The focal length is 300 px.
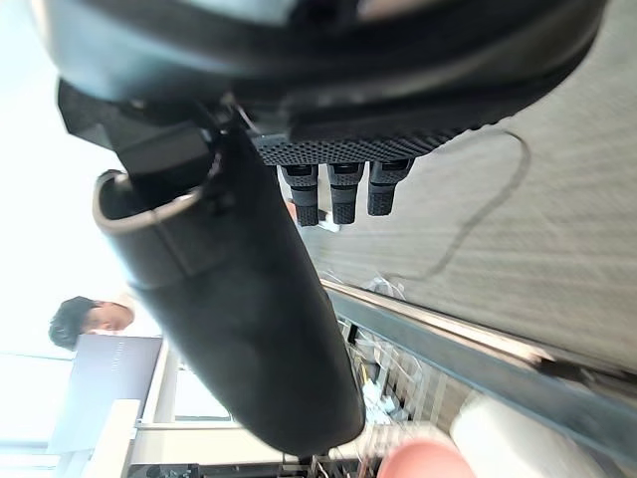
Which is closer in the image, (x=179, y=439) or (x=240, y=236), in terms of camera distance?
(x=240, y=236)

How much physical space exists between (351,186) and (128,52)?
11.8cm

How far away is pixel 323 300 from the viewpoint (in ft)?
0.250

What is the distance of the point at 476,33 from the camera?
0.137 ft

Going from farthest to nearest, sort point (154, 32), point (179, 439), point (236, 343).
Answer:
point (179, 439)
point (236, 343)
point (154, 32)

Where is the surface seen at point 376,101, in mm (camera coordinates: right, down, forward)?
(9, -24, 51)

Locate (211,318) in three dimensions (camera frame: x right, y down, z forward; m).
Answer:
(-0.022, 0.015, 0.059)

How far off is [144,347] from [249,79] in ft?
3.826

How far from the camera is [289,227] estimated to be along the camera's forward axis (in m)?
0.066

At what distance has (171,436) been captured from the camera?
524mm

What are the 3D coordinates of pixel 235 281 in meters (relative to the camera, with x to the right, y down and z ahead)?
(-0.017, 0.007, 0.058)

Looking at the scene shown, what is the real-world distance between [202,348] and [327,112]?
51 mm

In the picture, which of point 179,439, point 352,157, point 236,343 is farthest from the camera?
point 179,439

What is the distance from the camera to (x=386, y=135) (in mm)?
62

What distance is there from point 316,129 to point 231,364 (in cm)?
5.1

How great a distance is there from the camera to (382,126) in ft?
0.187

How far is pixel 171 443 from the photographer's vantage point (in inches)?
19.92

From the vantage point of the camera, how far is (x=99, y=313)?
123.5 cm

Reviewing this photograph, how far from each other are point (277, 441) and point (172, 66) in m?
0.086

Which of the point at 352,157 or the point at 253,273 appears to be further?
the point at 352,157

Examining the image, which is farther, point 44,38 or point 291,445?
point 291,445

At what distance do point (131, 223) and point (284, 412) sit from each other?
55 millimetres

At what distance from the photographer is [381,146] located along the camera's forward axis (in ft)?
0.270
